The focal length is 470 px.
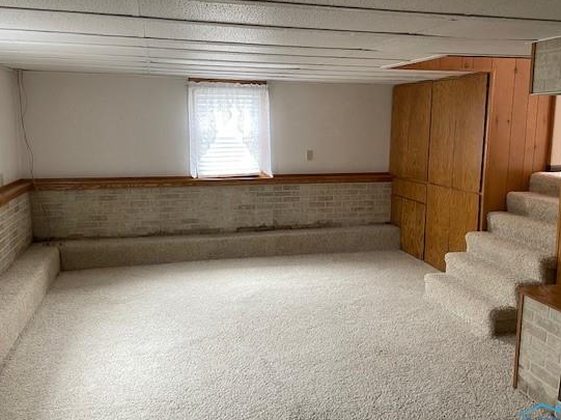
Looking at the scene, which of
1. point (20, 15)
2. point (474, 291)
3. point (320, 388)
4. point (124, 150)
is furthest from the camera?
point (124, 150)

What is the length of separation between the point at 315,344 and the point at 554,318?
1523 millimetres

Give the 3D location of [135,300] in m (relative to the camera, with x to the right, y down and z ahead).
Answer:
(-1.26, 0.79, 4.20)

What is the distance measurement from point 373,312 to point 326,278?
0.96 metres

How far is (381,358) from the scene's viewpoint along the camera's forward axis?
10.2 ft

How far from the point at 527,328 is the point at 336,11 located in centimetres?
199

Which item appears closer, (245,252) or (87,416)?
(87,416)

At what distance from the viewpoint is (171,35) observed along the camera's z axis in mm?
2672

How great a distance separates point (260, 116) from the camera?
18.5ft

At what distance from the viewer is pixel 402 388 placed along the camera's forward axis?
108 inches

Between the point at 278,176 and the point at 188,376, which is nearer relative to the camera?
the point at 188,376

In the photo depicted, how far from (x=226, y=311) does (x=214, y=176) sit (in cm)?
209

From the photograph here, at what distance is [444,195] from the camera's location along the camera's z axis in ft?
16.0

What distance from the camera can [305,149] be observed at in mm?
5842

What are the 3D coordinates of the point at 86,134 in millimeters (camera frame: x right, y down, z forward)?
(-2095, -820, 5212)

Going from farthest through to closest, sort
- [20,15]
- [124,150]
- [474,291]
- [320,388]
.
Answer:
1. [124,150]
2. [474,291]
3. [320,388]
4. [20,15]

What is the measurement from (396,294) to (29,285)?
3.07m

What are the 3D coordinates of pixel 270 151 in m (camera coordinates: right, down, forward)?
(-0.12, -0.70, 5.70)

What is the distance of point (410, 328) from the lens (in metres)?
3.56

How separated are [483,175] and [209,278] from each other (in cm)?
279

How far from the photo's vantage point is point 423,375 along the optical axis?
9.47 feet

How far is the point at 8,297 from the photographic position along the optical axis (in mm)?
3462

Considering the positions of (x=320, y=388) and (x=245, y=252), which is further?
(x=245, y=252)
